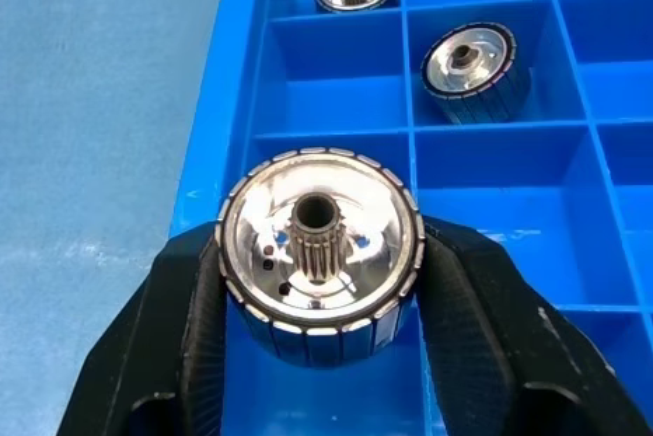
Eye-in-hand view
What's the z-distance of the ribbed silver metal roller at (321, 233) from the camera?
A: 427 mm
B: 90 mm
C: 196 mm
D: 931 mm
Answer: B
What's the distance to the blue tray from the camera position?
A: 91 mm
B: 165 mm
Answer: B
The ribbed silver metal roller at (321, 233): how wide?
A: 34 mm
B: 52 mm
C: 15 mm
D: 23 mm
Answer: A
